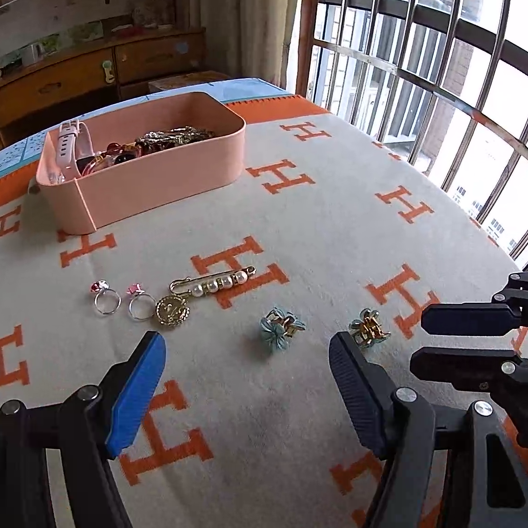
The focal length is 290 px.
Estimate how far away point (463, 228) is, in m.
0.219
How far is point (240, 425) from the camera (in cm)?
12.2
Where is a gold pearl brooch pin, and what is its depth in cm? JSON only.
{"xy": [215, 283], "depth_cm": 16.7}
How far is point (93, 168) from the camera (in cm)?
23.5
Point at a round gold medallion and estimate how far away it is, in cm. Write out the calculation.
Pixel: (173, 312)
Endpoints: (155, 309), (190, 312)
Span in pixels = √((190 − 155)² + (312 − 309)²) = 35 px
Physical span ≈ 2.0 cm
Distance from the camera = focal length × physical span ÷ span in pixels = 290 × 2.0 ÷ 35 = 16.6 cm
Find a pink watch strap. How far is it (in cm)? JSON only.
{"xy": [69, 146], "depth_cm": 19.6}
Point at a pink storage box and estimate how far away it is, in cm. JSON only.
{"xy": [152, 180], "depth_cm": 19.7}
